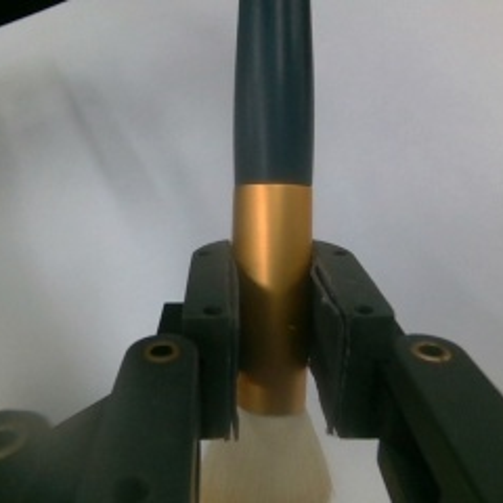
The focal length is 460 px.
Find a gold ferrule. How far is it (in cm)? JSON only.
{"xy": [273, 206], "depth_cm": 7.9}
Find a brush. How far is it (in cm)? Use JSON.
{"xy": [269, 68], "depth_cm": 7.9}
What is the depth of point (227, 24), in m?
0.348
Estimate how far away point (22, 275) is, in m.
0.247
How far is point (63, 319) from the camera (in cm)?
22.6
